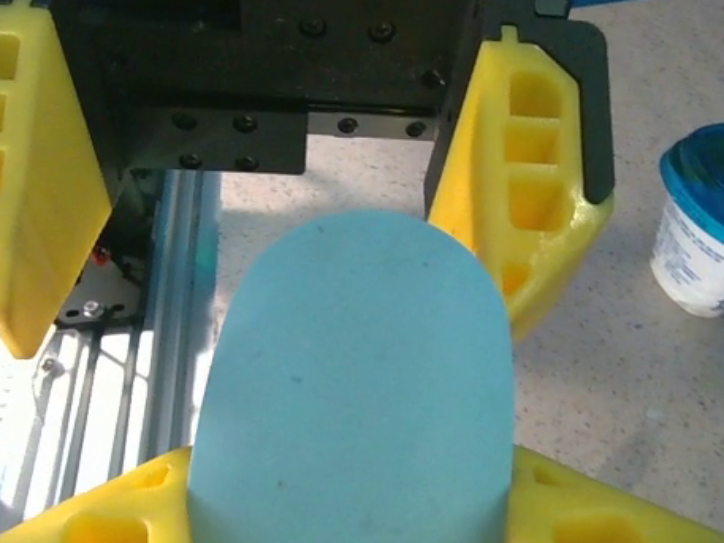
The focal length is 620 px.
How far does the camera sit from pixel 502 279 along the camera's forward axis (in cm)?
11.4

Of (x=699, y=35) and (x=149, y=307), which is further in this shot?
(x=699, y=35)

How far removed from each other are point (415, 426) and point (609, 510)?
0.024m

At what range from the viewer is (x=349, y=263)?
0.089 m

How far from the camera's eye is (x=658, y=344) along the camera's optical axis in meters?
0.420

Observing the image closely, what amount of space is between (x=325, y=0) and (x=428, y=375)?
9.6 cm

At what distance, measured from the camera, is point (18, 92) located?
0.110 meters

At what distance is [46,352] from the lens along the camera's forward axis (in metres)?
0.452

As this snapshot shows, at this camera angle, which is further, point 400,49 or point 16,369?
point 16,369

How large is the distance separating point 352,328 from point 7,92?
80mm

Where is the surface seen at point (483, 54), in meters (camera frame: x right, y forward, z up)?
(0.025, 0.125, 0.044)

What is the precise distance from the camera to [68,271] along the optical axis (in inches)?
4.99

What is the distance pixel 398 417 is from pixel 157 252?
462 millimetres

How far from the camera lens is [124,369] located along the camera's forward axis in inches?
17.34

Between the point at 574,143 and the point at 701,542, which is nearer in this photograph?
the point at 701,542

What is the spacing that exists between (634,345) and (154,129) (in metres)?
0.363

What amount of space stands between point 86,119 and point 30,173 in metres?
0.030

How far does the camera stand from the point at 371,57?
0.492ft

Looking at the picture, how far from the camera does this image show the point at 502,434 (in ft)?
0.256

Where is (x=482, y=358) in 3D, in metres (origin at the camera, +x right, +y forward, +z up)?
(0.016, 0.082, -0.011)

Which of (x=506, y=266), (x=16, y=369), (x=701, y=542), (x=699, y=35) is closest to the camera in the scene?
(x=701, y=542)

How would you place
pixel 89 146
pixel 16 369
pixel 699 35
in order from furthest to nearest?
pixel 699 35, pixel 16 369, pixel 89 146

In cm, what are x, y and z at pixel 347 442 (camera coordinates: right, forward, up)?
(-0.2, 7.6, -2.1)
